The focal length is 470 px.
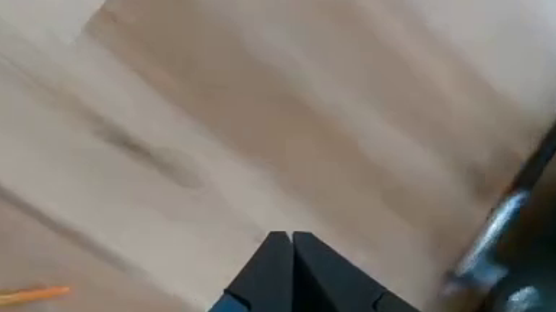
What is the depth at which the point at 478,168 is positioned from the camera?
200 millimetres

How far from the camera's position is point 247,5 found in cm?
15.7

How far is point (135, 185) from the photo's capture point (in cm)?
16.0

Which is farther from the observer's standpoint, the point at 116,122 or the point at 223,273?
the point at 223,273

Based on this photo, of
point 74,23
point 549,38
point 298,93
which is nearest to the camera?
point 74,23

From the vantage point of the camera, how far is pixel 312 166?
7.01 inches

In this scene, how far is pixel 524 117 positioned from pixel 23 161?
0.194 m

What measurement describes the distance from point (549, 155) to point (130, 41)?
0.179m

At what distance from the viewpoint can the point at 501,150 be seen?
201 mm

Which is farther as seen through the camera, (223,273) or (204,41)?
(223,273)

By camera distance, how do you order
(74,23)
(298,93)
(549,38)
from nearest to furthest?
(74,23), (298,93), (549,38)

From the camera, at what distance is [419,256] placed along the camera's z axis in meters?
0.202

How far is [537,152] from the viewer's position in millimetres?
206

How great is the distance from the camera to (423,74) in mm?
182

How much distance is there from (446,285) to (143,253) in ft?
0.436

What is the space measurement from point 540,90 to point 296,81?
107mm

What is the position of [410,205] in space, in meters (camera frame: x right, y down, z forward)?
(0.054, 0.021, 0.195)

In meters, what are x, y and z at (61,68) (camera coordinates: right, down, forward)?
(-0.069, -0.028, 0.145)

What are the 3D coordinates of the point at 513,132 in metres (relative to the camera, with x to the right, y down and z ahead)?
(0.098, -0.010, 0.200)

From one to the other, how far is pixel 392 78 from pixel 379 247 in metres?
0.069

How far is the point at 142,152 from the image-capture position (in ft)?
0.520

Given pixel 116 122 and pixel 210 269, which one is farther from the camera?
pixel 210 269
